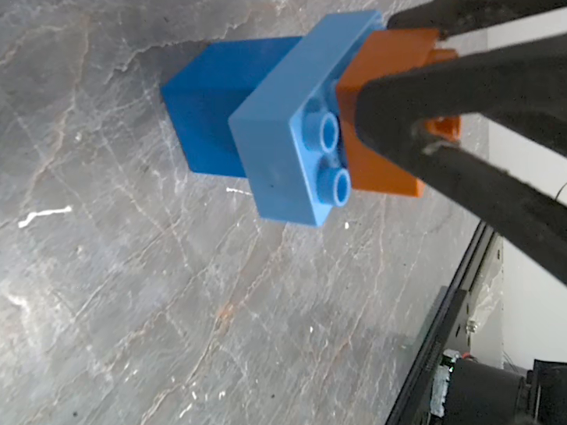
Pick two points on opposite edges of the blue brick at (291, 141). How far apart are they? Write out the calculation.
Actual size ≈ 5.6 cm
Edges: (277, 219), (313, 28)
Size in pixels = √((313 - 277)² + (219 - 28)²) = 194 px
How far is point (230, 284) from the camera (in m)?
0.20
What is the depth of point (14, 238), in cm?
13.0
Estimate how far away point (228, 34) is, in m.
0.20
